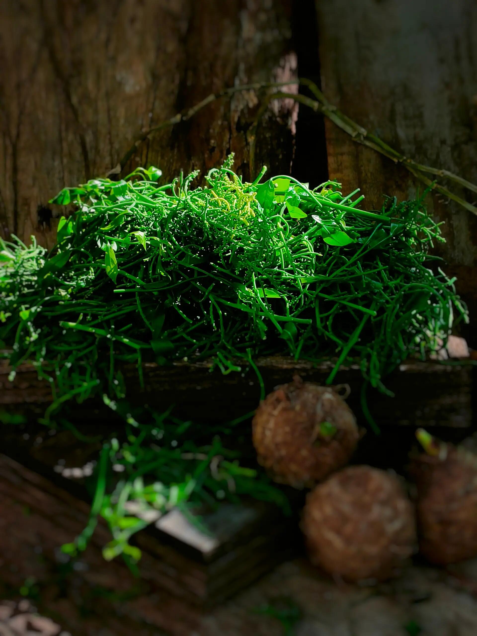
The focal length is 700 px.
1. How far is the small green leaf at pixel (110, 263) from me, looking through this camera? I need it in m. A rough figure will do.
approximately 0.74 metres
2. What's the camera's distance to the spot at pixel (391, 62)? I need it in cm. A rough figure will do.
approximately 100 centimetres
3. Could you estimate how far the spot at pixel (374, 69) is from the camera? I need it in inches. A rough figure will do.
approximately 40 inches
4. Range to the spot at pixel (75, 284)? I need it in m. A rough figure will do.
approximately 0.78 metres
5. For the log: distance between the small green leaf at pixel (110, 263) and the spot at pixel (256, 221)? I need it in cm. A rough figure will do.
approximately 17 centimetres
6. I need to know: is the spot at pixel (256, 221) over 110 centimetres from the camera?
no
